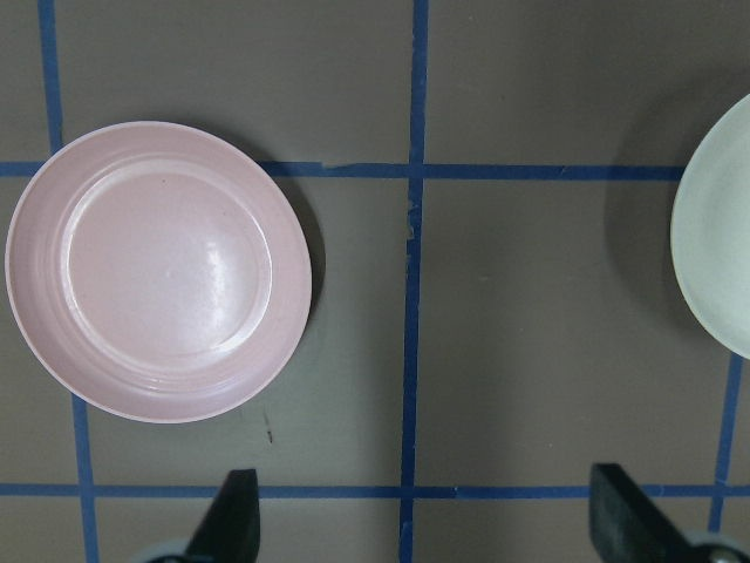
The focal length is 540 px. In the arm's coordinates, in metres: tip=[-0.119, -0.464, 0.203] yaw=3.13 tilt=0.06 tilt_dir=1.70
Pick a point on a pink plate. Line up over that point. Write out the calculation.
Pink plate: pixel (157, 260)
Where the gripper would land: (393, 316)
Error right in the image ≈ -0.157 m
Error up in the image ≈ 0.041 m
Image right, in the arm's axes = (cos(yaw), sin(yaw)) = (cos(3.13), sin(3.13)) = (-1.000, 0.012)
Image up, in the arm's axes = (-sin(yaw), cos(yaw)) = (-0.012, -1.000)
Move = error right × image right + error up × image up = -0.157 × (-1.000, 0.012) + 0.041 × (-0.012, -1.000) = (0.157, -0.043) m
Target = tip + move = (-0.119, -0.464) + (0.157, -0.043) = (0.038, -0.507) m
Length of the move = √(0.157² + (-0.043)²) = 0.163 m
Lined up to begin with (within 0.02 m)? 0.163 ≥ 0.02, so no
